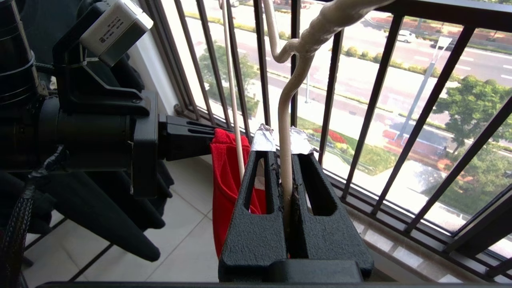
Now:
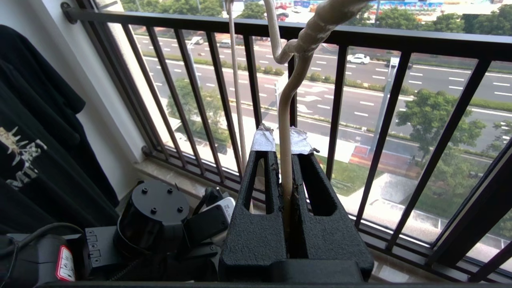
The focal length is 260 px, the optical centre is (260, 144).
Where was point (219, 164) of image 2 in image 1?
[248, 130]
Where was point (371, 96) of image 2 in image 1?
[410, 78]
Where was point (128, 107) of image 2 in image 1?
[166, 66]
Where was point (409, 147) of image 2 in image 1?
[441, 137]
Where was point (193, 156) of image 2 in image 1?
[223, 119]
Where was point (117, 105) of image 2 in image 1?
[156, 62]
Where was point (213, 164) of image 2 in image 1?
[243, 129]
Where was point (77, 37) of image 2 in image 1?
out of view
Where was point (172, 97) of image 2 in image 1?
[210, 60]
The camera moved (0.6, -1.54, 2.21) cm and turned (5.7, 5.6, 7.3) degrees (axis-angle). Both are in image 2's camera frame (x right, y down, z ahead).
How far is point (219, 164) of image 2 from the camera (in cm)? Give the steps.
Same point in image 1: (248, 130)
Lens distortion: small
Without the rotation = (248, 130) rotated by (-5.7, -5.6, -7.3) degrees = (222, 159)
Shift in y = 159 - 164 = -5 px, too small to triangulate
Depth ≈ 125.7 cm
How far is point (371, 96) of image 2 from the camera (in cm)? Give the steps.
Same point in image 1: (410, 78)
Lens distortion: small
Without the rotation = (410, 78) rotated by (-5.7, -5.6, -7.3) degrees = (368, 92)
Shift in y = 92 - 96 = -4 px, too small to triangulate
Depth ≈ 66.8 cm
